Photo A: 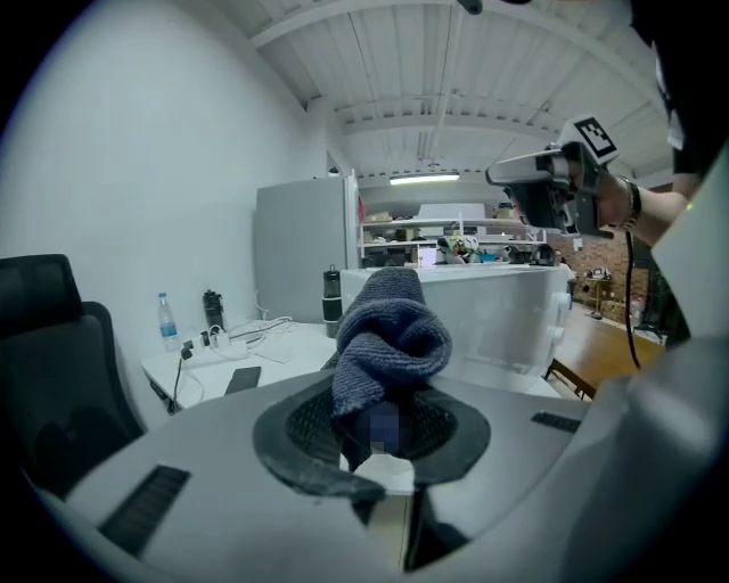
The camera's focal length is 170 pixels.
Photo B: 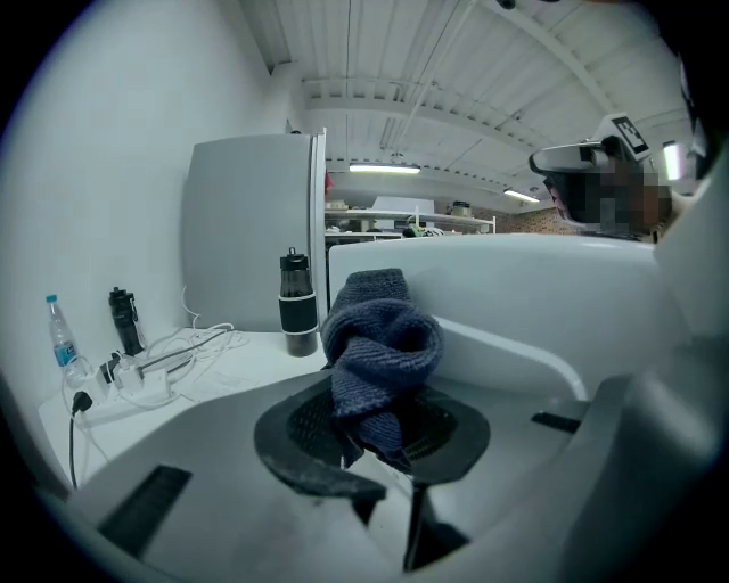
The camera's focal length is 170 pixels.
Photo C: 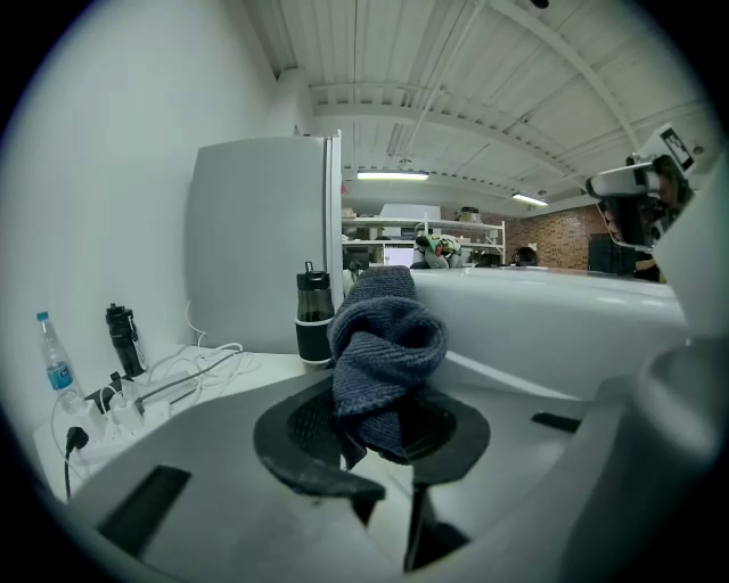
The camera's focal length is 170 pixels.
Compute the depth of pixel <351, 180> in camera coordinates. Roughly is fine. 314 centimetres, roughly.
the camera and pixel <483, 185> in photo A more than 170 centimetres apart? yes
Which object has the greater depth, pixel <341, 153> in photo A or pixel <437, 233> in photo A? I'd go with pixel <437, 233> in photo A.
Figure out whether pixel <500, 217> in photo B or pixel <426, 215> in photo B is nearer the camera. The closer one is pixel <426, 215> in photo B.
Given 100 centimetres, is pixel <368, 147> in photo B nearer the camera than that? no
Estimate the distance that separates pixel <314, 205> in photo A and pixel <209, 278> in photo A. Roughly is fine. 62 centimetres or so.
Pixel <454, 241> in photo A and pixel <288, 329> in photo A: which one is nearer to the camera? Pixel <288, 329> in photo A, by the look of it.
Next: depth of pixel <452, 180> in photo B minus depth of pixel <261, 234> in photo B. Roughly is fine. Roughly 256 centimetres farther from the camera.
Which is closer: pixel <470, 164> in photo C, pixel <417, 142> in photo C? Pixel <417, 142> in photo C is in front.
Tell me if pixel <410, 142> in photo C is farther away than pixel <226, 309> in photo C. yes
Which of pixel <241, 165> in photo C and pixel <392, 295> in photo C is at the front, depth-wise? The closer one is pixel <392, 295> in photo C.
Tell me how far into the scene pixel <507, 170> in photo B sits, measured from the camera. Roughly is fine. Pixel <507, 170> in photo B sits about 247 centimetres away.
